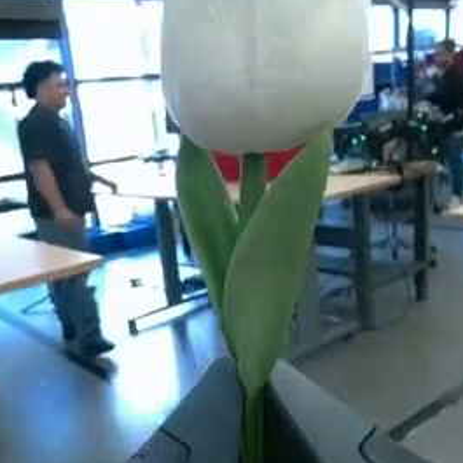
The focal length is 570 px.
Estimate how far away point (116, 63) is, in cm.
505.9
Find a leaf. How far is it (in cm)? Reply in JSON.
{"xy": [210, 217], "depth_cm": 10.5}
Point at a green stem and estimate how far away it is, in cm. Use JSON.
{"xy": [252, 182], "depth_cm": 10.3}
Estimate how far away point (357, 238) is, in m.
2.955
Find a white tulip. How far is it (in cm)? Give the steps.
Pixel: (264, 39)
Edge pixels: (163, 67), (366, 67)
Apparent span = 366 - 163 = 203 px
Actual span ~ 3.4 cm
Depth = focal length * actual span / apparent span = 570 * 3.4 / 203 = 9.5 cm
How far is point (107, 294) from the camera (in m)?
4.153
